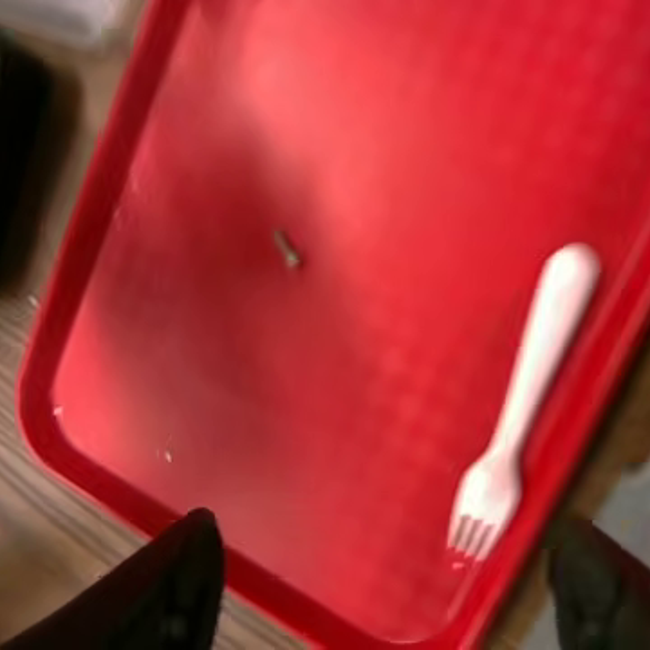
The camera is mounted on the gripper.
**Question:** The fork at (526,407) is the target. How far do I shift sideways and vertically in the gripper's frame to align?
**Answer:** Right by 0.066 m, down by 0.079 m

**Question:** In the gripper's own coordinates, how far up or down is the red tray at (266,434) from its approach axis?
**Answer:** Down by 0.116 m

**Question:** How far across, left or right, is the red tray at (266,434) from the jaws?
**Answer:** Left by 0.066 m

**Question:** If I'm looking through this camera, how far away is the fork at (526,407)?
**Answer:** 0.275 m

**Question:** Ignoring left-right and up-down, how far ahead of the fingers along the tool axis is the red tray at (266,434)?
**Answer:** 0.193 m

